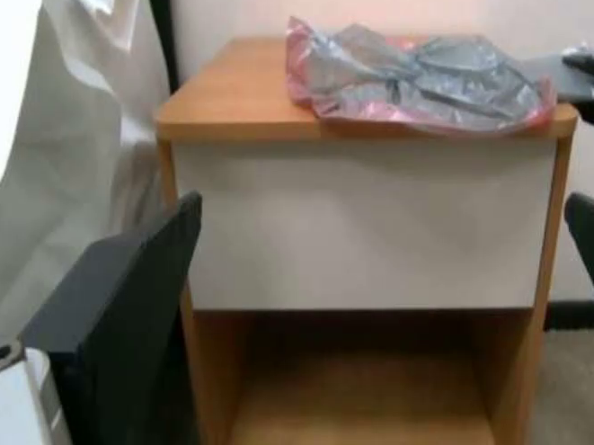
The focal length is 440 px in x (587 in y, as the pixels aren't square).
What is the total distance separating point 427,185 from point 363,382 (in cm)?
36.3

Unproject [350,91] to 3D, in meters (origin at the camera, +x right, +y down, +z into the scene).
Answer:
(0.047, -0.086, 0.380)

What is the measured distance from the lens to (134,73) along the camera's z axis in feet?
1.69

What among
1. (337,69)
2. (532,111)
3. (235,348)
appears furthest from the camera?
(235,348)

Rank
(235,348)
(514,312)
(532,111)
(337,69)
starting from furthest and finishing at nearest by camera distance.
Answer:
(235,348), (514,312), (337,69), (532,111)

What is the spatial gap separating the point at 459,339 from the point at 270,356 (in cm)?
32.1

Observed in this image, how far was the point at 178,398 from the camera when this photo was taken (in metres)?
0.77

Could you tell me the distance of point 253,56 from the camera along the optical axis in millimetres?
598

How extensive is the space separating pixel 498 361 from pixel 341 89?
1.201ft

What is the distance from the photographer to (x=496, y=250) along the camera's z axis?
422 mm

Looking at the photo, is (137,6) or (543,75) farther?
(137,6)

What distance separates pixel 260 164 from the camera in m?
0.42

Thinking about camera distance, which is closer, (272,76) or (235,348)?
(272,76)

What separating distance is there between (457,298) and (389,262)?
0.08 m

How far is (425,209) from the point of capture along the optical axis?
41.4 centimetres

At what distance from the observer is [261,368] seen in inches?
28.77

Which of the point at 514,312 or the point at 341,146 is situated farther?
the point at 514,312

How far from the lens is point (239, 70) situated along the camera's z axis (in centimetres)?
53.7

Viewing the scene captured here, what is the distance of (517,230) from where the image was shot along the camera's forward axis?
1.352 feet

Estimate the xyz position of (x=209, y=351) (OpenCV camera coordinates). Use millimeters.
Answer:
(-104, 116, 553)

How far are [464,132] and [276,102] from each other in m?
0.18

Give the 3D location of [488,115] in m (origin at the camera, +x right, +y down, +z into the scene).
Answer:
(0.161, -0.067, 0.353)

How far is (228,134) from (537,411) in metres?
0.65
